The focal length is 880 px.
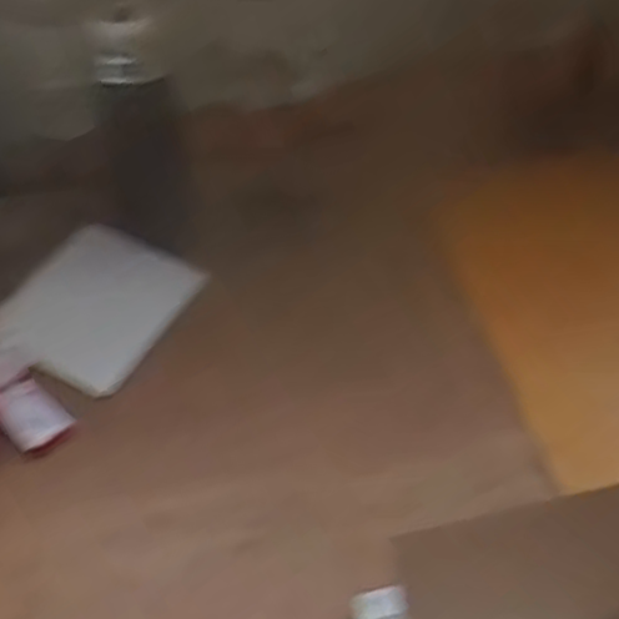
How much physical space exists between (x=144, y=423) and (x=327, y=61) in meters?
0.404

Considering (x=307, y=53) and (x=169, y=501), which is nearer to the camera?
(x=169, y=501)

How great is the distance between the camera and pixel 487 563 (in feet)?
1.664

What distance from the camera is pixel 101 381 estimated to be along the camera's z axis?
84.0cm

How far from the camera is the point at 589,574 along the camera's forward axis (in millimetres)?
521

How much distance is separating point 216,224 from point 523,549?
0.572 meters

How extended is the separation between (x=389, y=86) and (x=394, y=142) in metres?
0.062

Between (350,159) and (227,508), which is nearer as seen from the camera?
(227,508)

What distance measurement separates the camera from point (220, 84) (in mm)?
906

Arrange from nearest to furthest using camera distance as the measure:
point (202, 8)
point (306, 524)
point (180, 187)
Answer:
1. point (306, 524)
2. point (202, 8)
3. point (180, 187)

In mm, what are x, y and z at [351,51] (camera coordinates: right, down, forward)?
(41, -255, 887)

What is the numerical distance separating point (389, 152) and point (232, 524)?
1.433 ft

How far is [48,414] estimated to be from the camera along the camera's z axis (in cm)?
78.3

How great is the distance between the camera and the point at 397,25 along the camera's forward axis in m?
0.873

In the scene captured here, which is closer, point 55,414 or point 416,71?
point 55,414

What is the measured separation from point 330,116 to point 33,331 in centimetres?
37.6

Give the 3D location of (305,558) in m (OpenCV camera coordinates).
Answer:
(-0.004, 0.205, 0.721)

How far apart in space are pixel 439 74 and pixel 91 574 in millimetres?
591

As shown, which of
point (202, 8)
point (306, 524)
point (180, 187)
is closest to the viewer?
point (306, 524)

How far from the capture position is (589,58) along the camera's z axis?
3.362 feet

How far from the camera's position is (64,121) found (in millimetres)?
884

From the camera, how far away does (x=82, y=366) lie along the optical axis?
0.837 meters

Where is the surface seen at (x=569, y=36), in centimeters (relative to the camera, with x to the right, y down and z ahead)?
(29.6, -31.0, 102.9)
